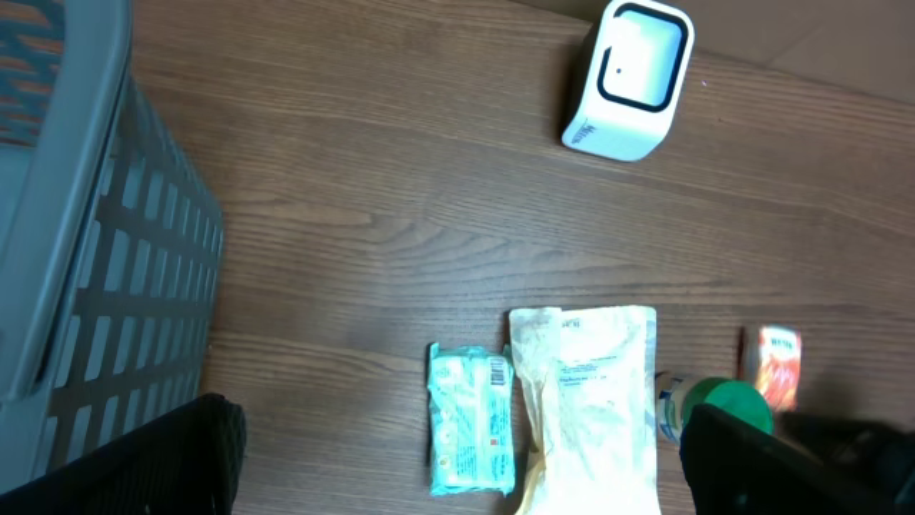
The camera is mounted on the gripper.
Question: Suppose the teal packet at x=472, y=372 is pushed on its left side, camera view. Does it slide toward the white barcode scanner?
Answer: yes

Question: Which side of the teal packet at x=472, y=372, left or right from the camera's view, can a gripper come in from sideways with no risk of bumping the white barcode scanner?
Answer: left

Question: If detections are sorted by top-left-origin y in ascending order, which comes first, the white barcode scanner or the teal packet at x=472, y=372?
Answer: the white barcode scanner

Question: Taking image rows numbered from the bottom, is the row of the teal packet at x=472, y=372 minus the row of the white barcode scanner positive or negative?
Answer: negative

